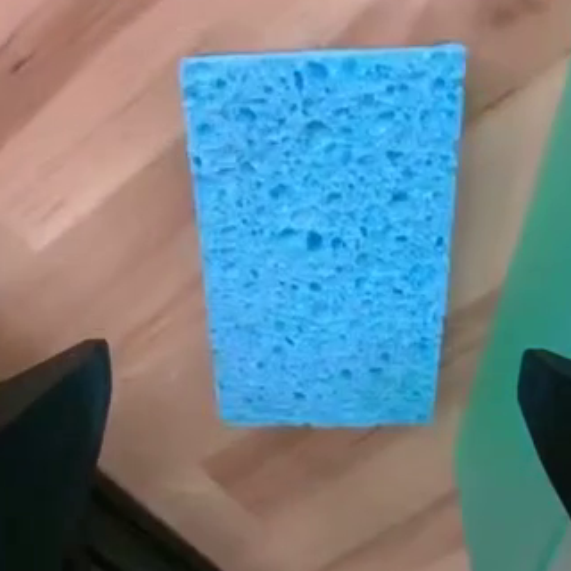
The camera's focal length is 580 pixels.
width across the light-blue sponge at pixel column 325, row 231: 6 centimeters
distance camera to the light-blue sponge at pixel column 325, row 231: 14 centimeters
